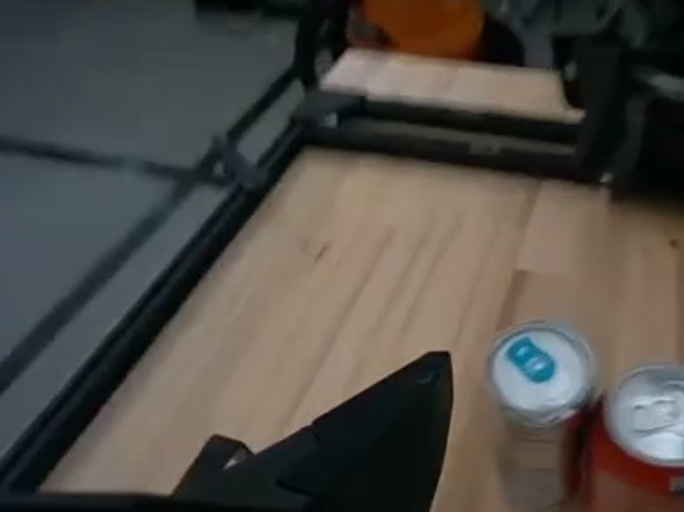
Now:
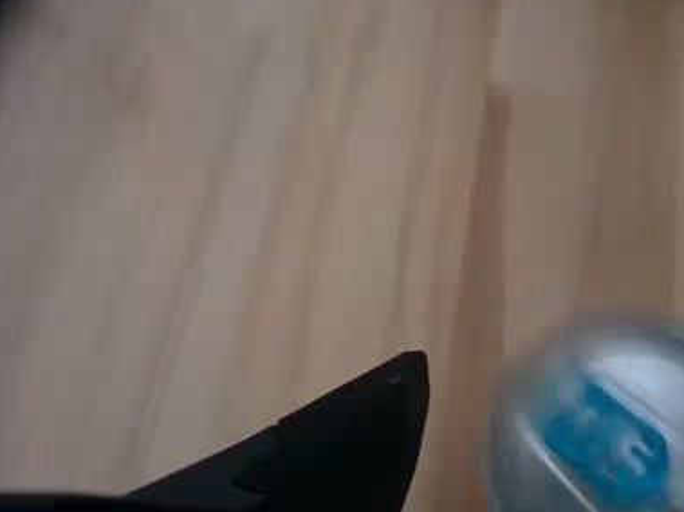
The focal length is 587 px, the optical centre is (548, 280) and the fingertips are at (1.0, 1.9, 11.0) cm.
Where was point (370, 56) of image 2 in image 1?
[451, 245]
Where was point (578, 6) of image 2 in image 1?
[576, 230]
